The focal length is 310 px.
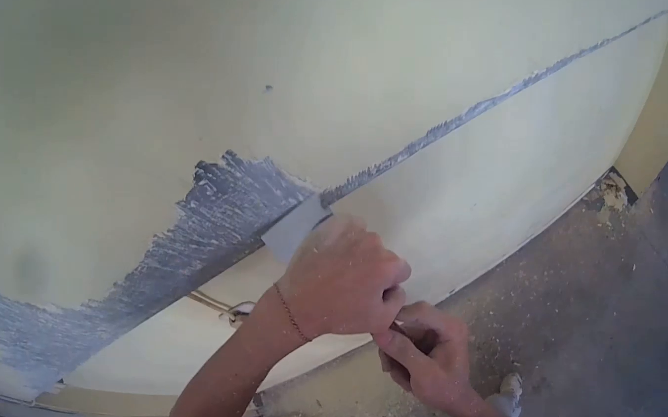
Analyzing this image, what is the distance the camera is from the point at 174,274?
25.8cm

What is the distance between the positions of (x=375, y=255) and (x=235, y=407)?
0.202m

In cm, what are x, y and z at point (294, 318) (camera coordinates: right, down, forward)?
(-2.9, 8.1, 21.4)

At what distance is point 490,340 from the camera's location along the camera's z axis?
116.2cm

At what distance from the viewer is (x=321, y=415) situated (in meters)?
1.298

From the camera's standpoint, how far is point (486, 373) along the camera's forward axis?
1118 millimetres

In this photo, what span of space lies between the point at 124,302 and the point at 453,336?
330 millimetres

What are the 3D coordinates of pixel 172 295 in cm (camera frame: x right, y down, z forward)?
(-17.3, 9.2, 28.2)

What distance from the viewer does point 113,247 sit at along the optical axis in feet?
0.684

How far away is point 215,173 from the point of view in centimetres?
19.7

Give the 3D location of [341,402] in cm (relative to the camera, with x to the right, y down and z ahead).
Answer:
(3.0, 95.6, 128.1)

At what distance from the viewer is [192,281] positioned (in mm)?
279

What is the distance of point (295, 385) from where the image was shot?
137.2 centimetres

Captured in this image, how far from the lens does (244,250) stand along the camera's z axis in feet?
0.905

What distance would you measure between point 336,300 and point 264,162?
11.0cm

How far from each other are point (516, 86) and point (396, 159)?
15.2 centimetres
